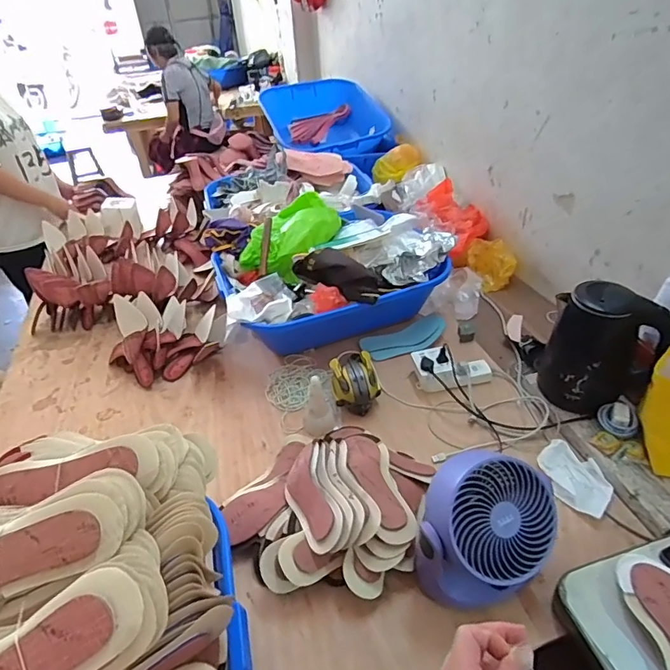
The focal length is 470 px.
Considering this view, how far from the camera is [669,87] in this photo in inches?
35.11

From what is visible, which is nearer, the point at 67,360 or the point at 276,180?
the point at 67,360

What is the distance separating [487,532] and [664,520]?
0.383 metres

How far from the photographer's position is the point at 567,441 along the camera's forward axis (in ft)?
3.155

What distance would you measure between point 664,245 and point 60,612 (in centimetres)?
119.0

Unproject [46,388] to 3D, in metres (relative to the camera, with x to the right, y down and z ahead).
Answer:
(-0.752, 0.138, 1.236)

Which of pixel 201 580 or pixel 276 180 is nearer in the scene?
pixel 201 580

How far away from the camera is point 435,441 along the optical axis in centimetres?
101.9

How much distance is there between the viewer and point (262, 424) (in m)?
1.090

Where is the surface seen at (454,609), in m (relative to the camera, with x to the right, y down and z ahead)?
(0.187, 0.429, 0.741)

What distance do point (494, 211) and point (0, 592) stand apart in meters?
1.542

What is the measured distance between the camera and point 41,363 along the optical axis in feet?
4.347

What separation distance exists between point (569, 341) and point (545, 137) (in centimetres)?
60.3

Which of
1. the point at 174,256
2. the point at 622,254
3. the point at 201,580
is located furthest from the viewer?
the point at 174,256

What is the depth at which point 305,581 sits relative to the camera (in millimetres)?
741

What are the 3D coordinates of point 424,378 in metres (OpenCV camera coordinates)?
(0.210, 0.101, 1.105)

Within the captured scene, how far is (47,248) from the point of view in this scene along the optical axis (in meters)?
1.695

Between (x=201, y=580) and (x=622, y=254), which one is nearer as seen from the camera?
(x=201, y=580)

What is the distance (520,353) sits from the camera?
1222mm

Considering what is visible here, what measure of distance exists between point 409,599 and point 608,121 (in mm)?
1058

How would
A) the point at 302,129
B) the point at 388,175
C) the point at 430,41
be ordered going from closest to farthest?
the point at 430,41, the point at 388,175, the point at 302,129

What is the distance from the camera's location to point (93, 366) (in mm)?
1298

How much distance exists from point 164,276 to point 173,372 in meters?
0.299
